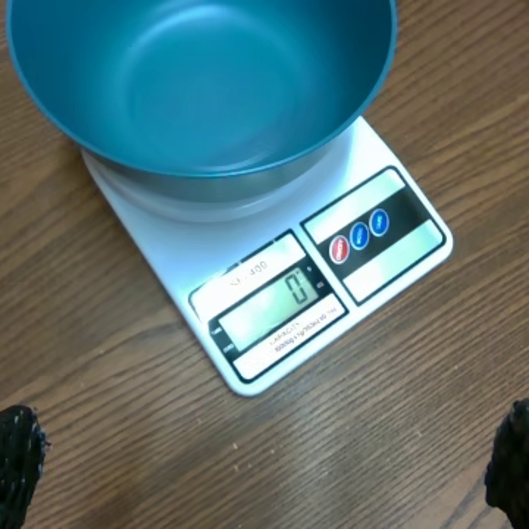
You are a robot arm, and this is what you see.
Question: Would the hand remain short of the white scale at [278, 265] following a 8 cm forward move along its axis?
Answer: Yes.

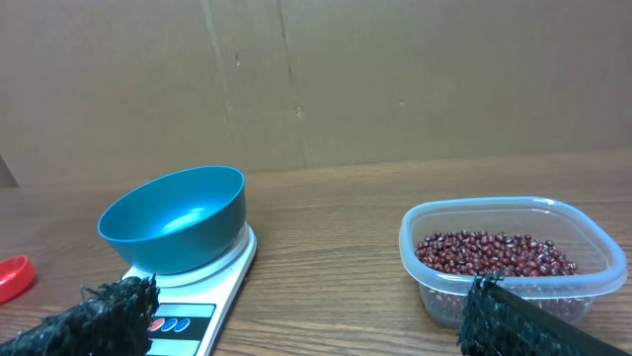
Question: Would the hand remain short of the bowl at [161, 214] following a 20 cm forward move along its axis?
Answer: Yes.

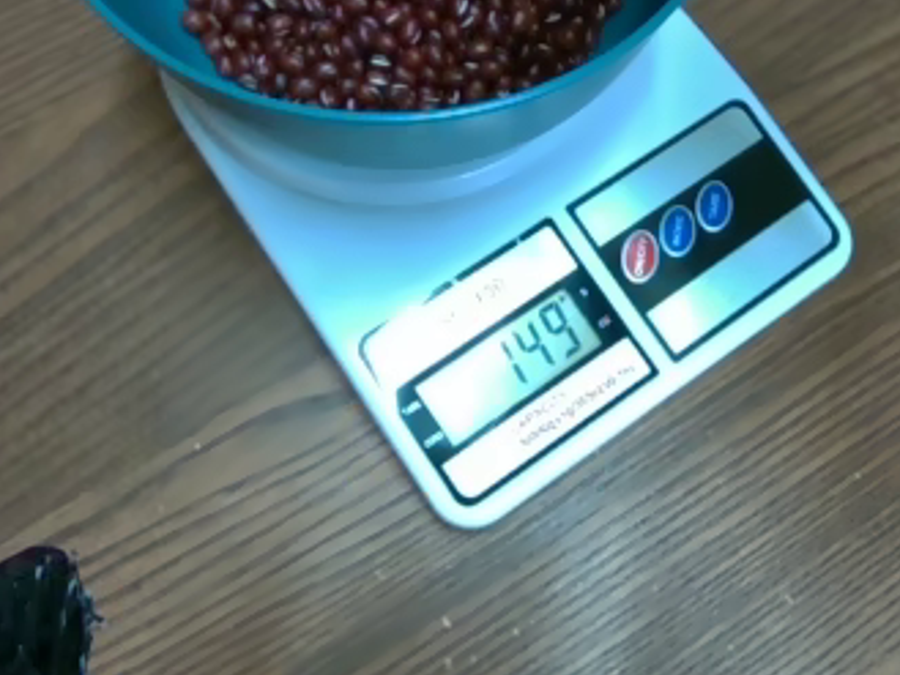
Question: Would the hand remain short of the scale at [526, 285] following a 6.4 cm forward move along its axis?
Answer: Yes.

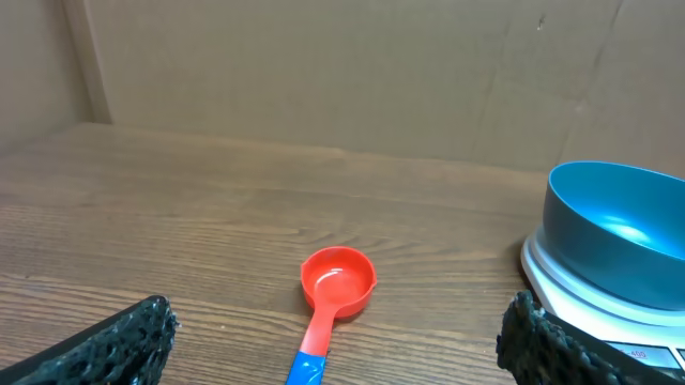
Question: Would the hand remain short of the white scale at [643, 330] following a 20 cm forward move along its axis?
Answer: No.

